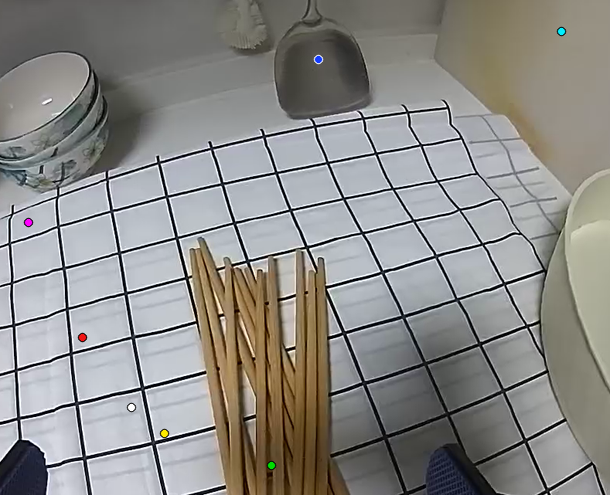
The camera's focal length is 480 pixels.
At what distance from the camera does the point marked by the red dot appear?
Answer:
Around 31.1 cm
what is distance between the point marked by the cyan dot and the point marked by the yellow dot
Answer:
Around 48.8 cm
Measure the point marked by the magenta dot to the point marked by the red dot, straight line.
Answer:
Around 12.7 cm
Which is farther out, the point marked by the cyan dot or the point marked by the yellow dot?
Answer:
The point marked by the cyan dot
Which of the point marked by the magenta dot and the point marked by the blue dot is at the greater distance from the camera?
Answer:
The point marked by the blue dot
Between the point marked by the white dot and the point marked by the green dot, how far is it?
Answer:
Around 10.1 cm
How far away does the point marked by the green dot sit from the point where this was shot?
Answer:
Around 26.5 cm
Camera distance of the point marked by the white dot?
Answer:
Around 28.3 cm
